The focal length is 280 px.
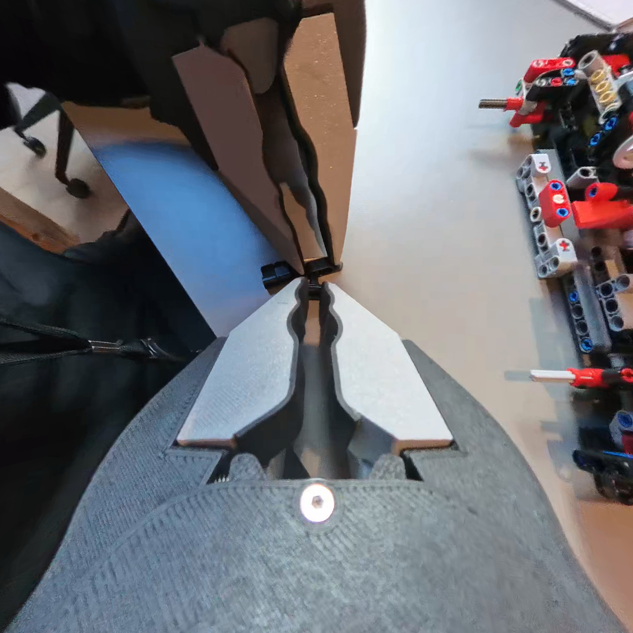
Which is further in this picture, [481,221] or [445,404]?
[481,221]

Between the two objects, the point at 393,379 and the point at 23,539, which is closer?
the point at 393,379

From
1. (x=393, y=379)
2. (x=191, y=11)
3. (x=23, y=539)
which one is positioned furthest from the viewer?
(x=23, y=539)

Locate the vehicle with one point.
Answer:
(595,231)

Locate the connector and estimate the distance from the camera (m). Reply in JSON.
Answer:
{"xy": [275, 272], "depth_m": 0.158}

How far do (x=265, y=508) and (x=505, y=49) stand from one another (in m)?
0.319

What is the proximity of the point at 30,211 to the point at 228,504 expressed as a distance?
125.0cm

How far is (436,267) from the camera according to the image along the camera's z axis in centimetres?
15.7

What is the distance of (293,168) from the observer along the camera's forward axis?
0.614 feet

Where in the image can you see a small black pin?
(312, 291)

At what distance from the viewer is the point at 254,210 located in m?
0.134

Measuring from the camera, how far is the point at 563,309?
5.66 inches

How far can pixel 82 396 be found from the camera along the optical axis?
0.156 m

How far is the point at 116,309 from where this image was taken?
0.683ft

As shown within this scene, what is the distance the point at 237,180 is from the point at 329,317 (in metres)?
0.077

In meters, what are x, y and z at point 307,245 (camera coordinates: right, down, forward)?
(-0.005, -0.043, 0.168)

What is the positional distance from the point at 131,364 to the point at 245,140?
155mm

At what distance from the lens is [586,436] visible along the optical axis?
12.1cm

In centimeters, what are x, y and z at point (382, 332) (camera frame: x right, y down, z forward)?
(2.4, 0.6, 9.9)

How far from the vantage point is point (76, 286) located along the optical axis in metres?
0.194
